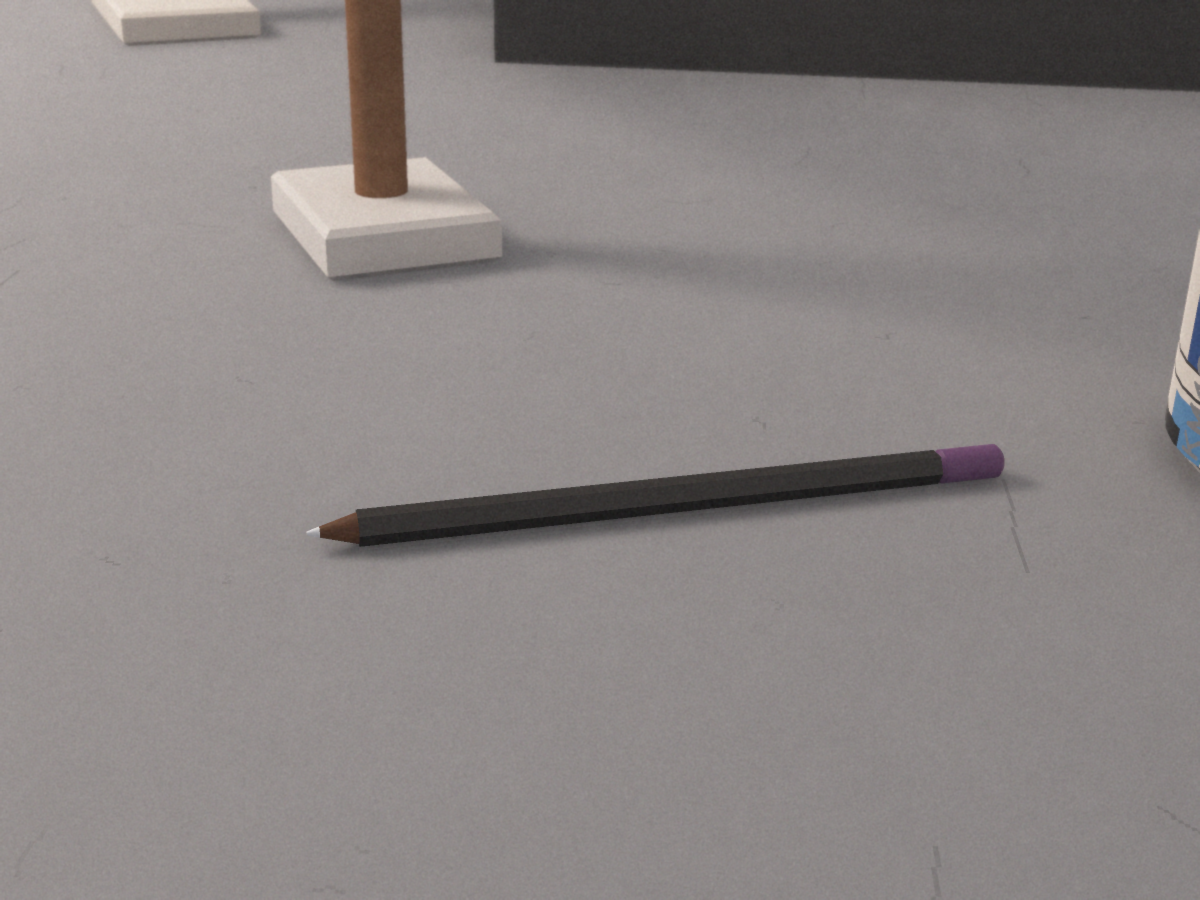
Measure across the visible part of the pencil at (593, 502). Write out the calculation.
Actual size ≈ 14.6 cm
Edges: (307, 533), (1003, 458)
Apparent size = sqrt((1003 - 307)^2 + (533 - 458)^2) = 700 px
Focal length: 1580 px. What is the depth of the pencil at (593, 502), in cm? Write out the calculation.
Distance = focal length * actual size / apparent size = 1580 * 14.6 / 700 = 33.0 cm
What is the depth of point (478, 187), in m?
0.532
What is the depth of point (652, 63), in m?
0.706
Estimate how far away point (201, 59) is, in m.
0.710
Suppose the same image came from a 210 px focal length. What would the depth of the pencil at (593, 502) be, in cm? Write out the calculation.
Distance = focal length * actual size / apparent size = 210 * 14.6 / 700 = 4.4 cm
